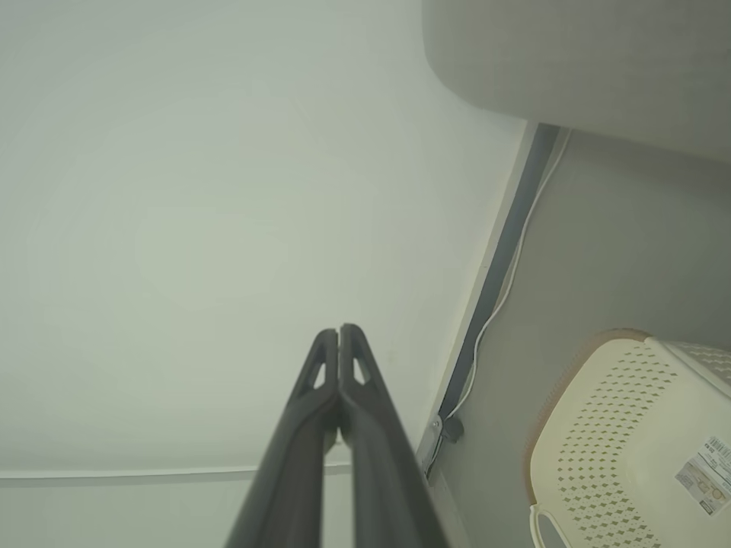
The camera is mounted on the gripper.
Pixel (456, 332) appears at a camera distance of 92.8 centimeters.
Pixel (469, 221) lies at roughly 80.6 centimeters from the camera.
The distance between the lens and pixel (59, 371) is 73.9 centimeters.
